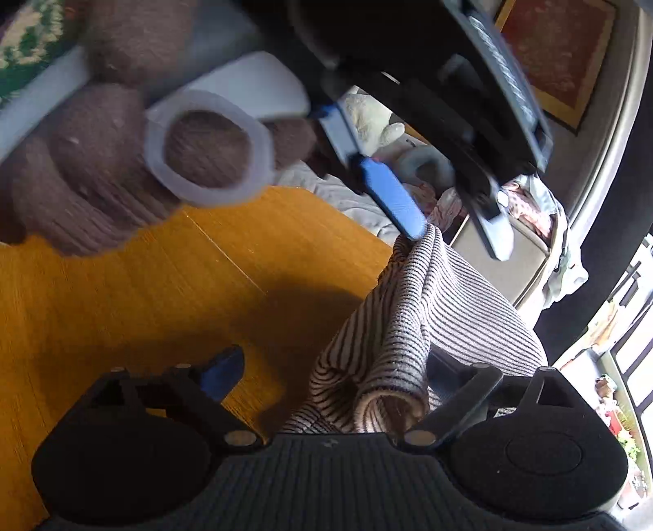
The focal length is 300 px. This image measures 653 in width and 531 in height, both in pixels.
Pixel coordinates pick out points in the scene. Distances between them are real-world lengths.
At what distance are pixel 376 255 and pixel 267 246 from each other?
160mm

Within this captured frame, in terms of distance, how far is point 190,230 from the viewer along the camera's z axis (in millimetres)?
259

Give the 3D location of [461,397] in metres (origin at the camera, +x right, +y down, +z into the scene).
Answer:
(0.034, 0.031, 0.071)

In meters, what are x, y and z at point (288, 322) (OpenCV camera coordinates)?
(-0.030, 0.032, 0.219)

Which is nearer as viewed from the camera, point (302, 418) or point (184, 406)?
point (184, 406)

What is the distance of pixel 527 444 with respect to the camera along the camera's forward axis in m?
0.045

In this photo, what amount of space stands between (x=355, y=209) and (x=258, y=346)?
0.763 m

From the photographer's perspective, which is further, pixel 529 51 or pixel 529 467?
pixel 529 51

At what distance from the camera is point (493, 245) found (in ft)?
0.399

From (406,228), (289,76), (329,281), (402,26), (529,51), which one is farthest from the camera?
(529,51)

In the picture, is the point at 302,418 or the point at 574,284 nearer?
the point at 302,418

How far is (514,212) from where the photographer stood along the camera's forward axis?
677mm

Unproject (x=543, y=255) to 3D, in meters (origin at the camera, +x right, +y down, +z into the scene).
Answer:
(0.516, -0.055, 0.607)

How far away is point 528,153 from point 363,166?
97mm

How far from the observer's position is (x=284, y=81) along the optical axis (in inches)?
3.20

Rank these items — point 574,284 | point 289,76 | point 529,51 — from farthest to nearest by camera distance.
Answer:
point 529,51 > point 574,284 > point 289,76

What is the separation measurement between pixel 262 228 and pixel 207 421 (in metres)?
0.278

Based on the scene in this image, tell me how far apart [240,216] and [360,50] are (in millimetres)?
273

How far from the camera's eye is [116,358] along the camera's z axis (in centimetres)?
13.0

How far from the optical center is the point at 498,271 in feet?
2.235

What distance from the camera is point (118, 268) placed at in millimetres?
180

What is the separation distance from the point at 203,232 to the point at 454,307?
0.223 metres

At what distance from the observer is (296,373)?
0.184m
